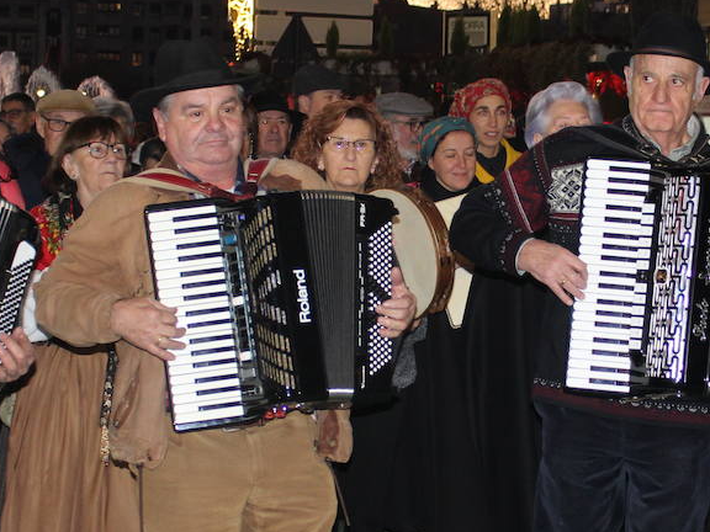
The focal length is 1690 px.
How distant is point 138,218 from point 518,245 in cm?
116

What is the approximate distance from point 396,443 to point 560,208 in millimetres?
1976

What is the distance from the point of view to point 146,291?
5.03 metres

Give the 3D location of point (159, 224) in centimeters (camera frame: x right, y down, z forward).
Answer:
(-53, -11, 469)

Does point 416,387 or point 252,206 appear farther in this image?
point 416,387

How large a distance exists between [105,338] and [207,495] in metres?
0.57

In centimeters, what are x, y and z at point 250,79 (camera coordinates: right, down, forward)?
(-31, -56, 518)

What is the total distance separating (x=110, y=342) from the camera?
5.02 metres

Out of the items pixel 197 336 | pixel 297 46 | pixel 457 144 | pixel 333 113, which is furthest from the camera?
pixel 297 46

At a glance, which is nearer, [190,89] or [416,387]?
[190,89]

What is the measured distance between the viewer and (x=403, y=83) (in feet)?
148

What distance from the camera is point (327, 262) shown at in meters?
4.86

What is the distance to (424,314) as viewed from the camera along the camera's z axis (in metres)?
5.38

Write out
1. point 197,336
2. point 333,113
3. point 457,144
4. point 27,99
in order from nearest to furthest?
1. point 197,336
2. point 333,113
3. point 457,144
4. point 27,99

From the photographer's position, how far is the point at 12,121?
12119 millimetres

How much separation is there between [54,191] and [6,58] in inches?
288

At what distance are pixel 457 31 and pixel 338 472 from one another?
2477 centimetres

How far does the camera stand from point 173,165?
5293 mm

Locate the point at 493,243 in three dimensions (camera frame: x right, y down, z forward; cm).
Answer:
(44, -7, 537)

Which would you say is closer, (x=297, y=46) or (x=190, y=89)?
(x=190, y=89)

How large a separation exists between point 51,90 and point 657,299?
7.15m

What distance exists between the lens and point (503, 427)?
7.15 m

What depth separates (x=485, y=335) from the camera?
7155 mm
